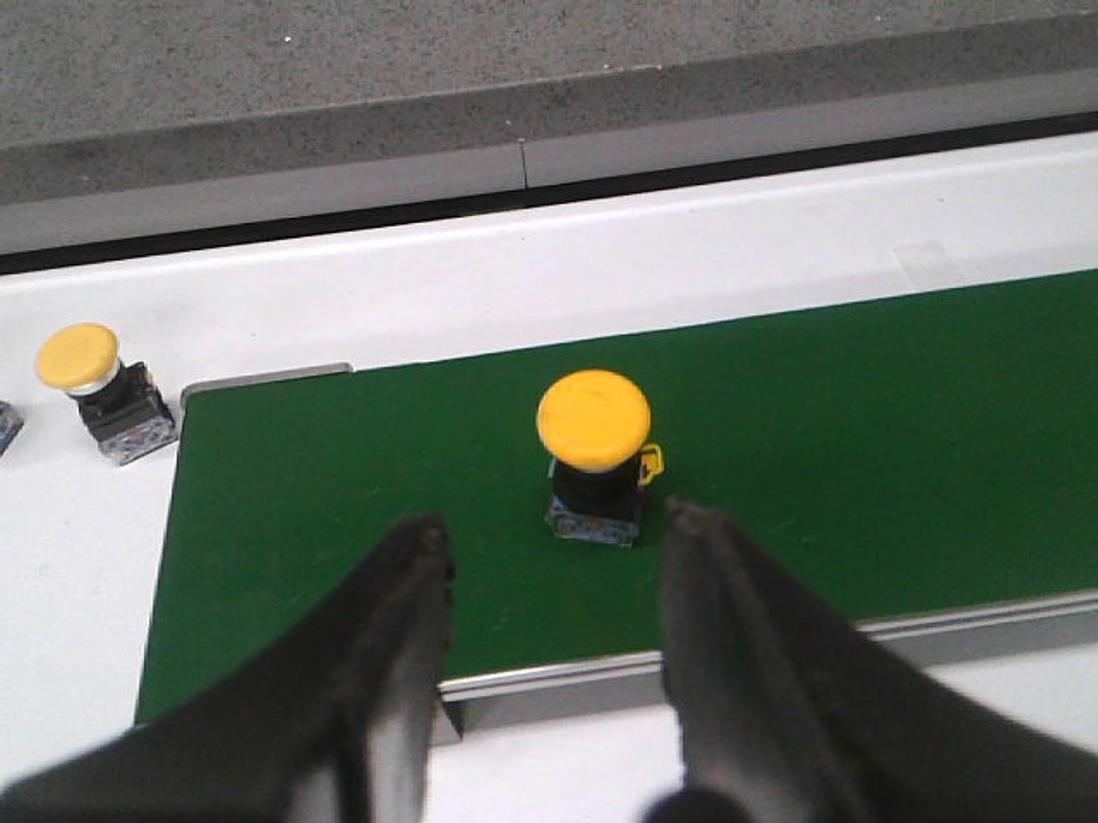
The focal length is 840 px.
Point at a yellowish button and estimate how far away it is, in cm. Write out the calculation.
Location: (592, 412)
Edge pixels: (537, 420), (649, 420)
Size in pixels = 649 - 537 = 112 px
Physical size: about 3.9 cm
Depth = focal length * physical size / size in pixels = 840 * 3.9 / 112 = 29.2 cm
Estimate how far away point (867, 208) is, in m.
0.52
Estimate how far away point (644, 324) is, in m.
0.48
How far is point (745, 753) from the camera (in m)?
0.09
